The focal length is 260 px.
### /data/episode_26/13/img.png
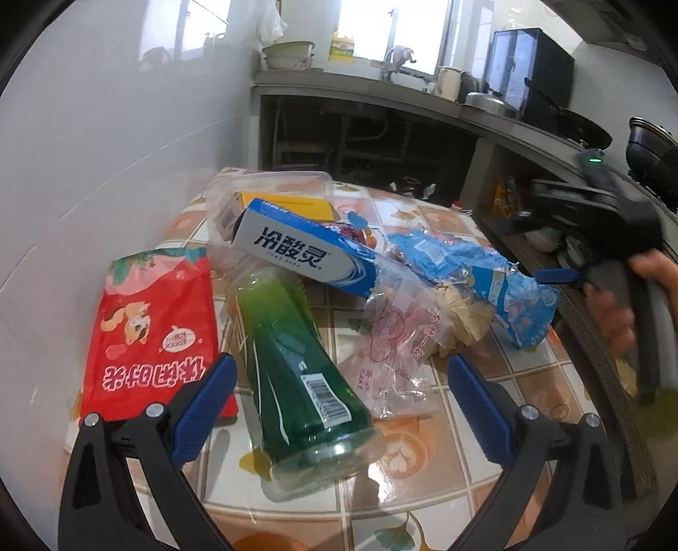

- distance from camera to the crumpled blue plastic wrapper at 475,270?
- 8.0 inches
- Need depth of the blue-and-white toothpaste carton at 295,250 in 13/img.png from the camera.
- 7.8 inches
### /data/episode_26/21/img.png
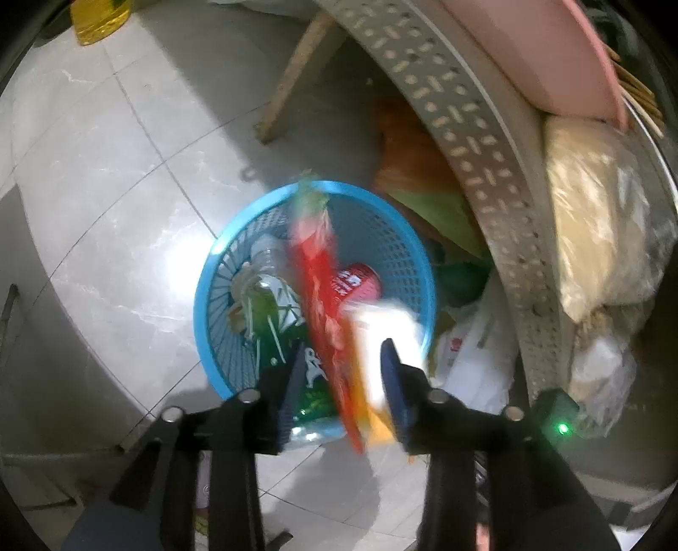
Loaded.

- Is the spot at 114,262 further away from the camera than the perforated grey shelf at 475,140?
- yes
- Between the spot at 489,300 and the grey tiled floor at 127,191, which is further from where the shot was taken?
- the spot at 489,300
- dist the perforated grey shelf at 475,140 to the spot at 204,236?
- 14.6 inches
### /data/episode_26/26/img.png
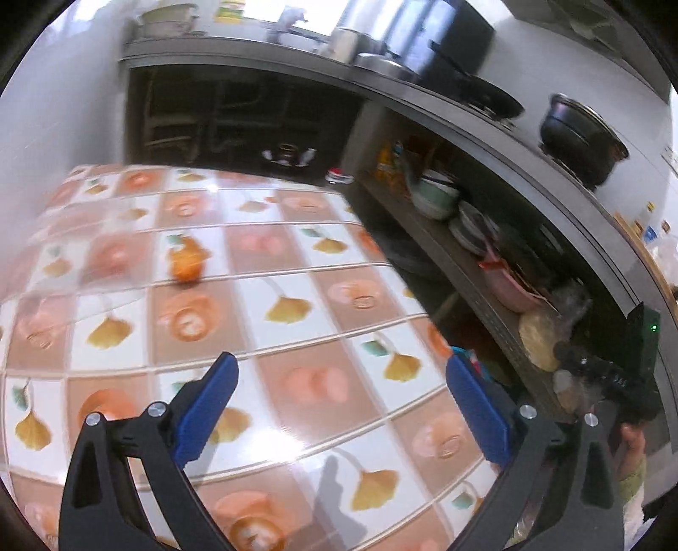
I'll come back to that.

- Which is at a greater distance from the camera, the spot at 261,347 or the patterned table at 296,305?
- the patterned table at 296,305
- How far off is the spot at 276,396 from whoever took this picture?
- 8.0 inches
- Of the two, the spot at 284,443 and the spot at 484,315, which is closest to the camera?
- the spot at 284,443
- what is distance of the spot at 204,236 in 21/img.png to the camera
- 14.1 inches
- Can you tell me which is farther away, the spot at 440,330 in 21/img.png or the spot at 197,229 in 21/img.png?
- the spot at 440,330 in 21/img.png
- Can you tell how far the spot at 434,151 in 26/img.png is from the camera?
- 39.2 inches
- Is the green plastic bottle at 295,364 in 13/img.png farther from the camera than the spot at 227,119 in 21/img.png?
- no
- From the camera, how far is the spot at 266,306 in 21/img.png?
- 8.6 inches
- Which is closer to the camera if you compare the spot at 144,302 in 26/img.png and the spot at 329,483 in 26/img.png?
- the spot at 329,483 in 26/img.png
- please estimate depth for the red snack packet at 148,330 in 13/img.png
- 7.5 inches
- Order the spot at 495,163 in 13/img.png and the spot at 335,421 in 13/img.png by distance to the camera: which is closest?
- the spot at 335,421 in 13/img.png
